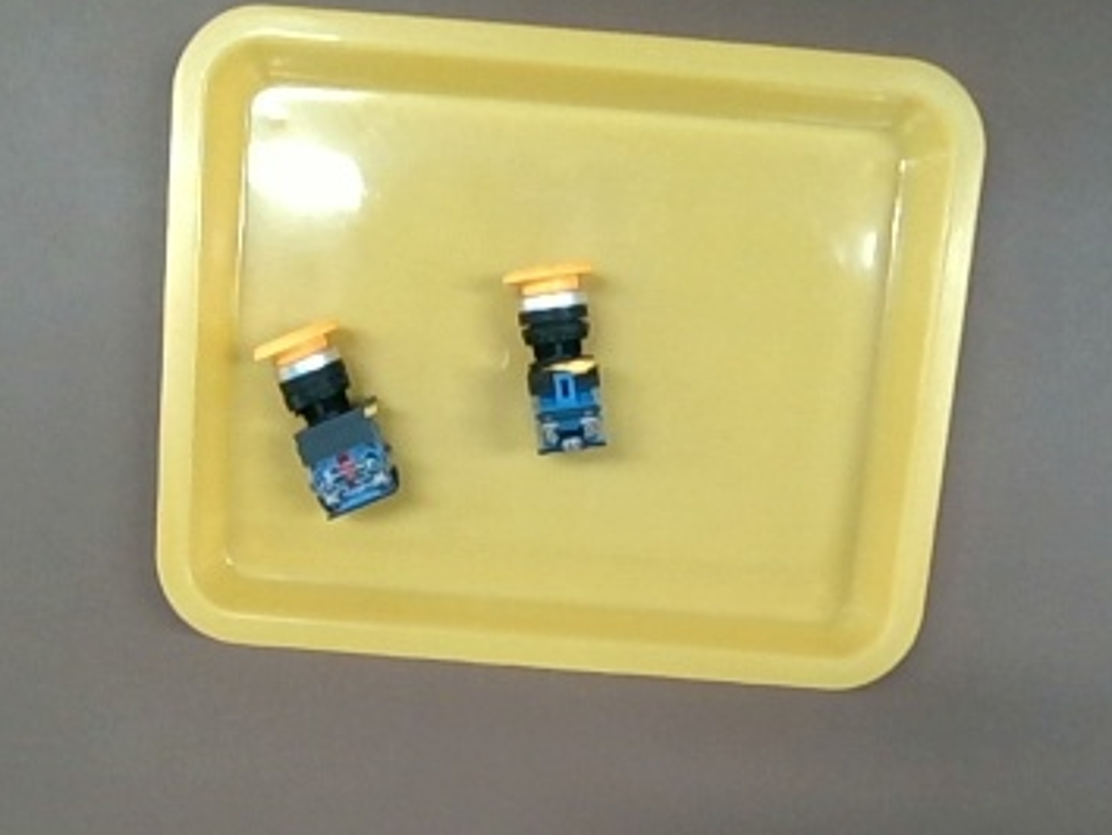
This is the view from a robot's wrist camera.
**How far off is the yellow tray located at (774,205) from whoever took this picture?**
52.5 centimetres

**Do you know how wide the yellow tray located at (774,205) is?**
33.5 centimetres

